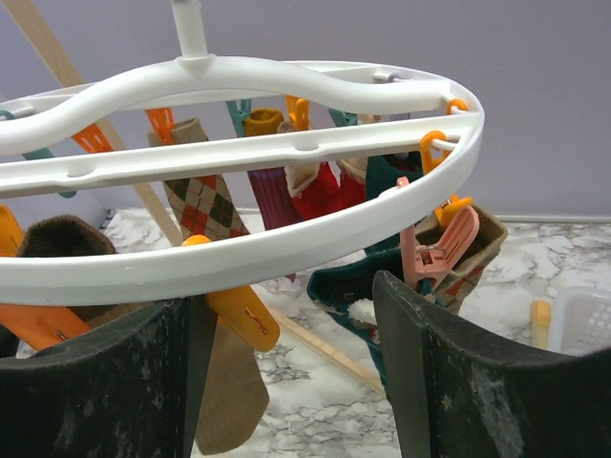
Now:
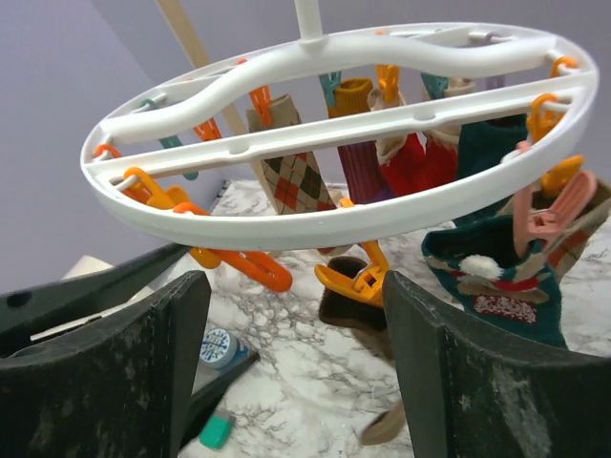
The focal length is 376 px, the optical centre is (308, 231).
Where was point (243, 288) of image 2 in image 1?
hidden
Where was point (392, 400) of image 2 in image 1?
[309, 433]
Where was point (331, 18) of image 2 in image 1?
[219, 39]
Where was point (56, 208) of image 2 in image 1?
out of view
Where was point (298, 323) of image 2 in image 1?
hidden
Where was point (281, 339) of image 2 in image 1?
hidden
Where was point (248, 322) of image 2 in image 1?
hidden
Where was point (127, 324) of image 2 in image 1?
on the gripper
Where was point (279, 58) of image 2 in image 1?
[155, 77]
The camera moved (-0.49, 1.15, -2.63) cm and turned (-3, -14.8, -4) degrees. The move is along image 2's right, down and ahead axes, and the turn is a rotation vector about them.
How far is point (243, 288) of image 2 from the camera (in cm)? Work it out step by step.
Match in image 1: hidden, so can't triangulate
Depth by eye ~ 76.5 cm
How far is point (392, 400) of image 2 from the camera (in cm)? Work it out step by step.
Match in image 1: (309, 433)
Lens distortion: small
Corrected for the turn = (309, 433) rotated by (3, 14.8, 4) degrees = (393, 417)
Disparity in y = 417 - 400 = 17 px
Pixels from centre = 417 - 231 = 186 px
Depth = (focal length * move down - pixels from centre * move ahead) / disparity = (376 * 1.15 - 186 * (-2.63)) / 17 = (432.4 - (-489.18)) / 17 = 921.58 / 17 = 54.2 cm
